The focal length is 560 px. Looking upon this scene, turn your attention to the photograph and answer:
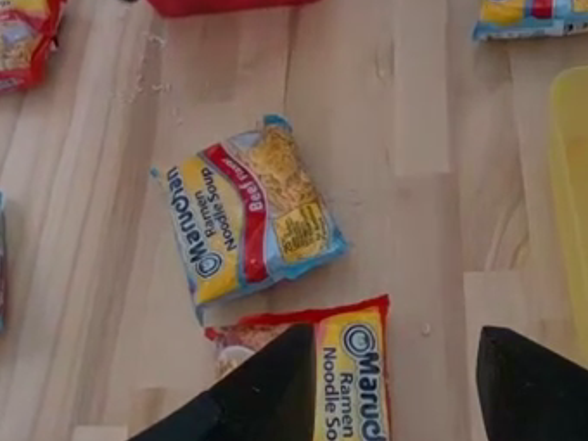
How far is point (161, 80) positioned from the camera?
0.524 metres

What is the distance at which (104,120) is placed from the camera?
1.706ft

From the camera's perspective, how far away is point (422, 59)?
1.513 ft

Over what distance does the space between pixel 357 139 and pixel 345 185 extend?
0.139ft

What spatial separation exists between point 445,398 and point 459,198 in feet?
0.473

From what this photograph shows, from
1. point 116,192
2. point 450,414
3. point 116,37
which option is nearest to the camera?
point 450,414

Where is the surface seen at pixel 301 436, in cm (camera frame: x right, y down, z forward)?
(0.1, 3.5, 8.9)

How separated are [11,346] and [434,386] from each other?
320 mm

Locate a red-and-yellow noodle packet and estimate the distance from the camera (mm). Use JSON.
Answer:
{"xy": [336, 407], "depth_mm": 324}

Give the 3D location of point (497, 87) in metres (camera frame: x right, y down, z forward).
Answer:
(0.160, -0.105, 0.432)

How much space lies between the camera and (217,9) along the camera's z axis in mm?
540

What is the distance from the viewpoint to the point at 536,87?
1.388 ft

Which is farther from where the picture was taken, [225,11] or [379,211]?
[225,11]

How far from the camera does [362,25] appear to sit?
0.493m

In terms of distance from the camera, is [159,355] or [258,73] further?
[258,73]

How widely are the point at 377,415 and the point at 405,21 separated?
33.1 cm

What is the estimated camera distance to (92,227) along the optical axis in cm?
47.3

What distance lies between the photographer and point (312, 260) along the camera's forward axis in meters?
0.381
